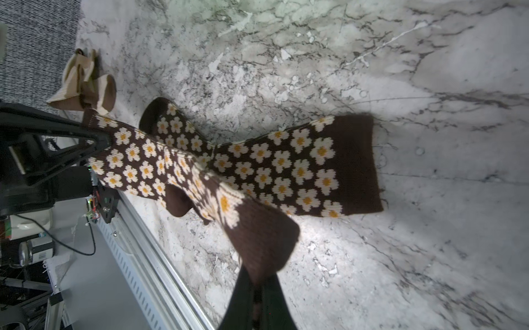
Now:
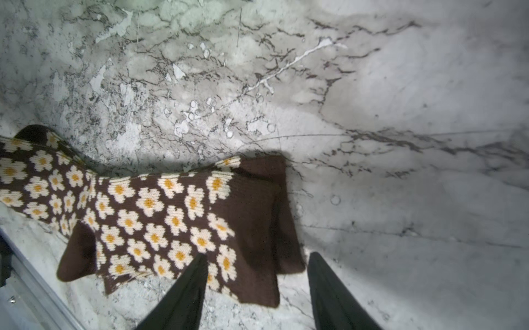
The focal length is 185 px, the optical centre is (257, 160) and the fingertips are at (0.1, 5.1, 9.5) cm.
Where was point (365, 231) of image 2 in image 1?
[447, 178]
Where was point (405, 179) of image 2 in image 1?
[491, 133]
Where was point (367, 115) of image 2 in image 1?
[456, 80]
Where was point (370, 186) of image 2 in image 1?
[455, 139]
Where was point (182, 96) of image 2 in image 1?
[285, 72]
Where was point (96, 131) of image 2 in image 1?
[207, 102]
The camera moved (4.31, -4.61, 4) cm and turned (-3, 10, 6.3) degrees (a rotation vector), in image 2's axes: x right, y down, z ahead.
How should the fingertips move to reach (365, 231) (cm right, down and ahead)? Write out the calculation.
In image 1: (447, 178)
Lens distortion: small
With the camera's turn undone = (447, 178) rotated by (3, -10, -6.3) degrees = (390, 150)
Shift in y = 150 − 231 = -81 px
Pixels from centre = 150 − 160 = -10 px
Depth = (focal length × move down − pixels from centre × move ahead) ÷ shift = (185 × (-4.61) − (-10) × 4) ÷ (-81) = (-852.85 − (-40)) ÷ (-81) = -812.85 ÷ (-81) = 10.0 cm
Right of the camera ≈ 5.8 cm
Down from the camera ≈ 3.6 cm
Offset = (right, down, depth) − fingertips = (5.8, 3.6, 10.0) − (0.1, 5.1, 9.5) = (5.7, -1.5, 0.5) cm
Between the fingers? no
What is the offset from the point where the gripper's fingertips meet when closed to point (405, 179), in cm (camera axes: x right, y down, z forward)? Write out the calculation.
In image 1: (491, 133)
Lens distortion: small
With the camera's turn undone = (491, 133) rotated by (3, -10, -6.3) degrees = (420, 109)
Shift in y = 109 − 179 = -70 px
Pixels from centre = 109 − 160 = -51 px
Depth = (focal length × move down − pixels from centre × move ahead) ÷ shift = (185 × (-4.61) − (-51) × 4) ÷ (-70) = (-852.85 − (-204)) ÷ (-70) = -648.85 ÷ (-70) = 9.3 cm
Right of the camera = (x − centre x) × depth ÷ focal length = (405 − 257) × 9.3 ÷ 185 = 7.4 cm
Down from the camera = (y − centre y) × depth ÷ focal length = (179 − 160) × 9.3 ÷ 185 = 1.0 cm
Offset = (right, down, depth) − fingertips = (7.4, 1.0, 9.3) − (0.1, 5.1, 9.5) = (7.3, -4.1, -0.2) cm
Between the fingers? no
